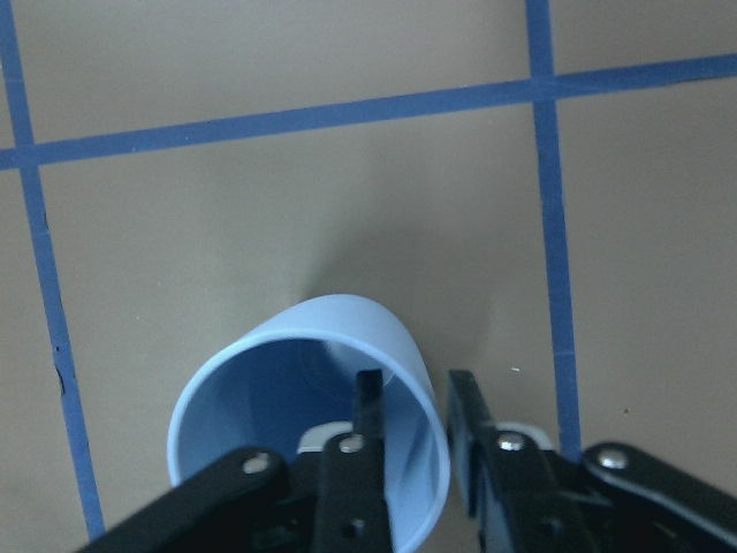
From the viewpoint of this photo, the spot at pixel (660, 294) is 237 mm away.
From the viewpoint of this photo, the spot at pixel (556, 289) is 241 mm away.
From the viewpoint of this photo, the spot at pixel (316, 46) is 235 mm away.
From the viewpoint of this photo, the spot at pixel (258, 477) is 105 mm away.
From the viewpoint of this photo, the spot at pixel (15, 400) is 270 mm away.
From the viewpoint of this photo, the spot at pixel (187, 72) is 241 mm away.
